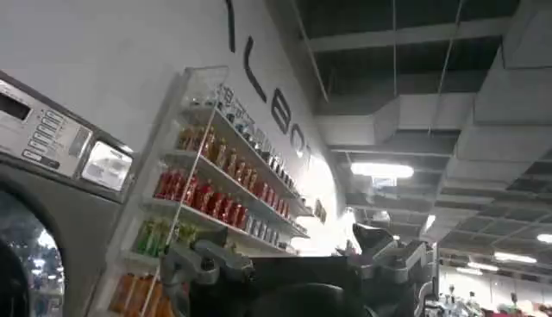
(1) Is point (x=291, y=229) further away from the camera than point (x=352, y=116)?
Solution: no
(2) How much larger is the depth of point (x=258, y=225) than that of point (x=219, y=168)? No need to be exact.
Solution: 1.2 metres.
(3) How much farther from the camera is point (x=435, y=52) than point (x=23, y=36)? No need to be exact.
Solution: About 2.9 metres.
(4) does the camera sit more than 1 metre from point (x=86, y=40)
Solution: yes
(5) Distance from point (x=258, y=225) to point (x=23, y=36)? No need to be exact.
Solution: roughly 2.4 metres
